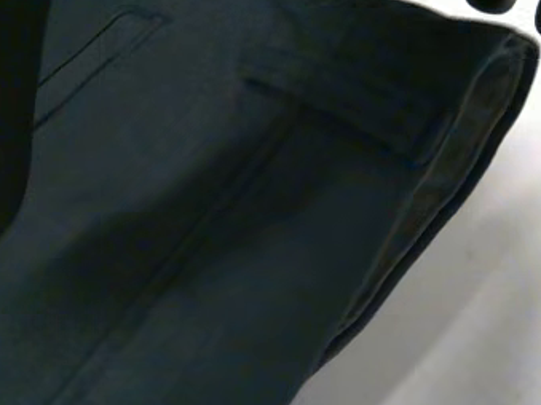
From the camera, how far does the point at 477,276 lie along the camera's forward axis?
22.0cm

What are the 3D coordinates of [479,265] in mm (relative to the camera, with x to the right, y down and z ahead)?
(75, 22, 222)

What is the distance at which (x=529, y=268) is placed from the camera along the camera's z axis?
0.728 feet

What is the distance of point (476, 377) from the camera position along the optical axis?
0.648 feet

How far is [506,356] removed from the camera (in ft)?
0.661

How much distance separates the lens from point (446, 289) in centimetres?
21.6

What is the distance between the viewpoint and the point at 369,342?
204mm

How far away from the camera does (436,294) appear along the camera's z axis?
0.706 ft

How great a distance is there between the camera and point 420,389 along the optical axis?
0.639ft

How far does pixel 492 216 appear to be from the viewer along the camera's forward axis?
0.237m
